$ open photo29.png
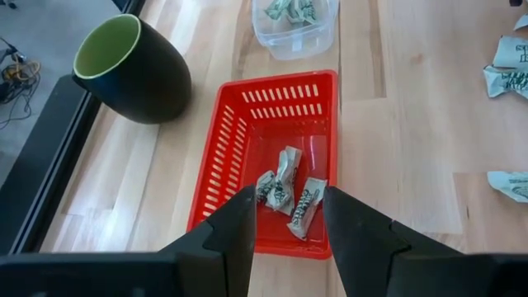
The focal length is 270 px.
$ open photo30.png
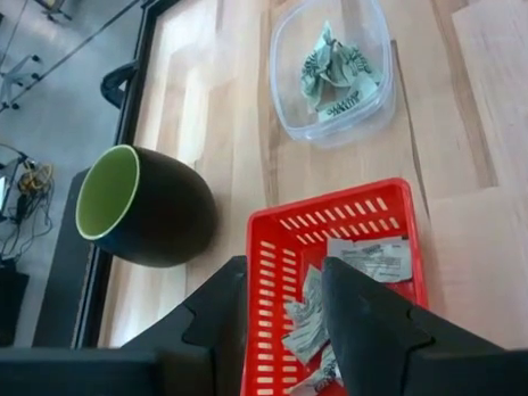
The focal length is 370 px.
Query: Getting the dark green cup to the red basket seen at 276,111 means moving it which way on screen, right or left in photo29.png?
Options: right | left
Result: right
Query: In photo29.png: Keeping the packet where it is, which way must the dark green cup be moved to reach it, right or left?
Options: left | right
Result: right
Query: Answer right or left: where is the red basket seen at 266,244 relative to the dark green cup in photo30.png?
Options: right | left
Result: right
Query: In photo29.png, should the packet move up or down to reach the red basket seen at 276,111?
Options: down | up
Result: up
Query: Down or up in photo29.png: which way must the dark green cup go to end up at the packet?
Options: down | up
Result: down
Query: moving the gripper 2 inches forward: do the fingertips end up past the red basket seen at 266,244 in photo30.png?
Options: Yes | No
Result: No
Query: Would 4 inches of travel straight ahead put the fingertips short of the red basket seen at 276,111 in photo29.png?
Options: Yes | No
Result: Yes
